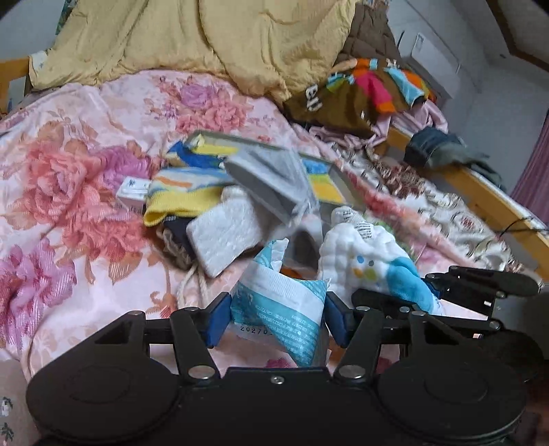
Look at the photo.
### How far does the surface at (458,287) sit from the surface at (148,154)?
~44.9 centimeters

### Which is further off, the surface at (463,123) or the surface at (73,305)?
the surface at (463,123)

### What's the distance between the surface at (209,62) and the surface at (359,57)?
~57.7 centimeters

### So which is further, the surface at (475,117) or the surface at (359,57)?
the surface at (475,117)

